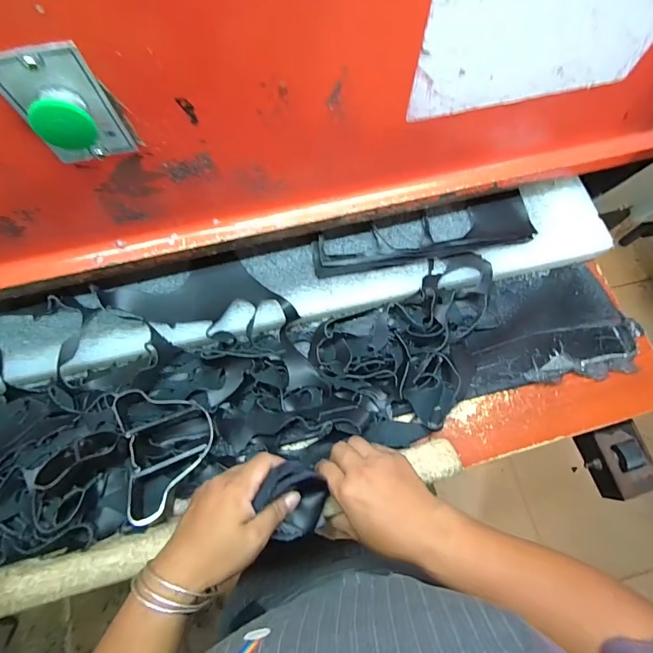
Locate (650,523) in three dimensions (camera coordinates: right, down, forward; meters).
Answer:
(1.159, 0.699, 1.342)

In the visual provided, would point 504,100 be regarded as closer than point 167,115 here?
No

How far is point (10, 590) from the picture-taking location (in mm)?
372

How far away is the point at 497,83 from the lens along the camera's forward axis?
0.364 m

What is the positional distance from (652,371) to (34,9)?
0.672m

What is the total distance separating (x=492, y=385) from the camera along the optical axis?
465mm

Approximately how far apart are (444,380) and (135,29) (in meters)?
0.428

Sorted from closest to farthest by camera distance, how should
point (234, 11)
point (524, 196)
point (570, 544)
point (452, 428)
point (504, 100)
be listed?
point (234, 11) < point (504, 100) < point (452, 428) < point (524, 196) < point (570, 544)

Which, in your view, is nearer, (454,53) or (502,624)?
(502,624)

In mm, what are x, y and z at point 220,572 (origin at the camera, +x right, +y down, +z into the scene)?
(-84, 196, 318)

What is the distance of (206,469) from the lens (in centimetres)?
43.7

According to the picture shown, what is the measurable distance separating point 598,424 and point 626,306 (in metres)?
1.514

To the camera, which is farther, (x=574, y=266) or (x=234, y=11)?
(x=574, y=266)

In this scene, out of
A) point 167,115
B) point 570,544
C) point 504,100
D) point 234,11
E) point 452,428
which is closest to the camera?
point 234,11

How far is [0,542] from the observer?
1.309ft

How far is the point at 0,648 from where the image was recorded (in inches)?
42.35

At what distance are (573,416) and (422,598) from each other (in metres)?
0.314

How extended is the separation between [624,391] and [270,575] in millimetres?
513

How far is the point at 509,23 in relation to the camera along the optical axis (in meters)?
0.307

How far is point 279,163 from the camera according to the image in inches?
15.44

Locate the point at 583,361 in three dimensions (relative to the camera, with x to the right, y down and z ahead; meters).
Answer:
(0.325, 0.044, 0.475)

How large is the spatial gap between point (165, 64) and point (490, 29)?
10.10 inches

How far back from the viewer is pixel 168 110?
309 mm
